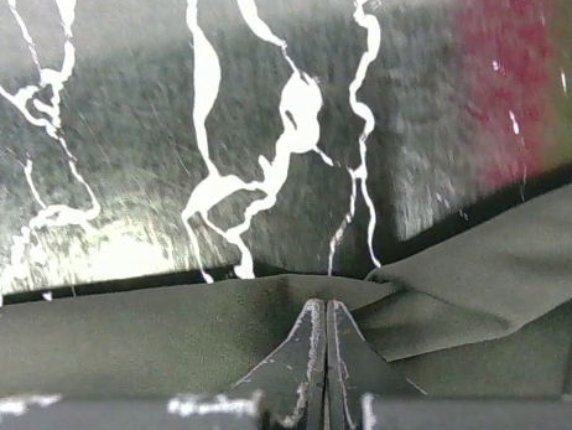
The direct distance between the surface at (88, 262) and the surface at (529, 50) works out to 6 in.
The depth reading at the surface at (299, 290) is 6 in.
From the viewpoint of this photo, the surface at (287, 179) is 6 in away.
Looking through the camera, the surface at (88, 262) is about 6 in away.
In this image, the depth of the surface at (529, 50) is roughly 5 in.
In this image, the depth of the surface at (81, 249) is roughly 6 in.
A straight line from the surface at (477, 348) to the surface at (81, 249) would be 5 in long.
